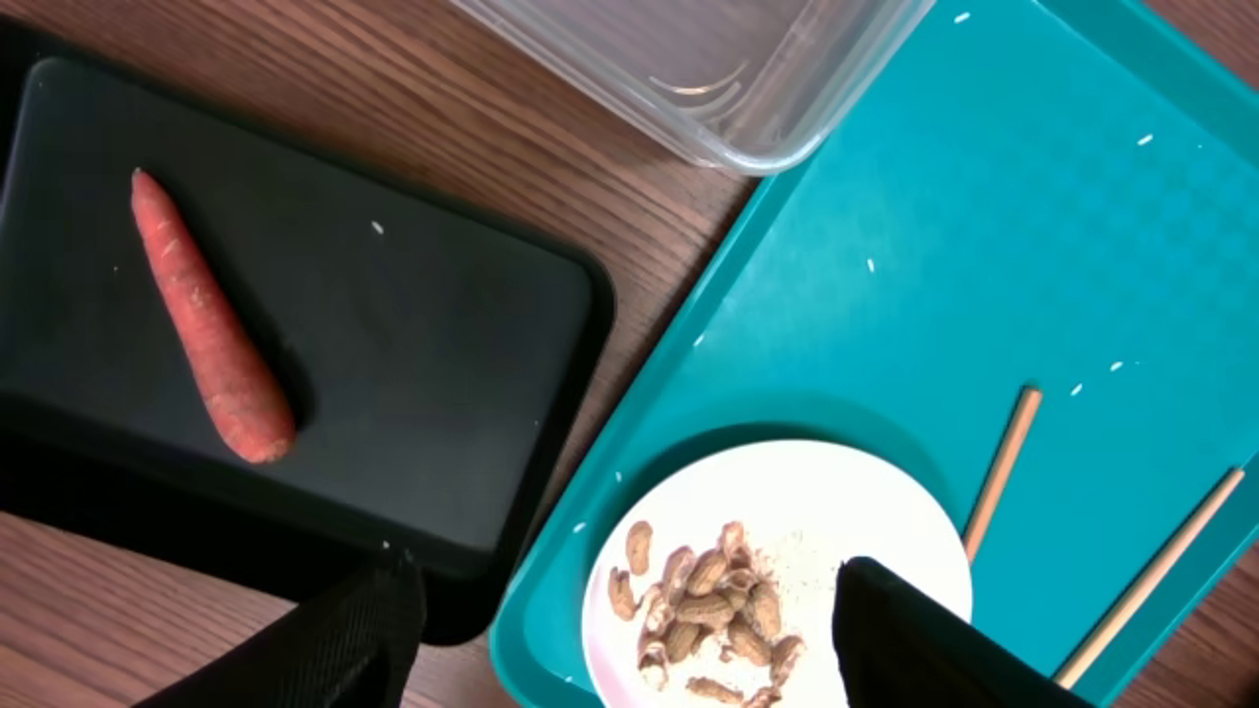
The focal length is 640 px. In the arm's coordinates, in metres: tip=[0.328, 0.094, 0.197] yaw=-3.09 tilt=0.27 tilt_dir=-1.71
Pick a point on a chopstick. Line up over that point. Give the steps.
Chopstick: at (1130, 602)
Where the gripper would land: (606, 347)
Gap right in the picture ≈ 0.271 m
Gap up in the picture ≈ -0.133 m
Picture right, in the arm's axes = (cos(yaw), sin(yaw)) = (cos(-3.09), sin(-3.09)) = (-0.999, -0.052)
Picture up, in the arm's axes = (-sin(yaw), cos(yaw)) = (0.052, -0.999)
Move = gap right * picture right + gap up * picture up = 0.271 * (-0.999, -0.052) + (-0.133) * (0.052, -0.999) = (-0.278, 0.119) m
Goal = tip + move = (0.328, 0.094) + (-0.278, 0.119) = (0.050, 0.213) m
Length of the move = sqrt((-0.278)^2 + 0.119^2) = 0.302 m
Lined up to begin with (within 0.02 m)? 0.302 >= 0.02, so no
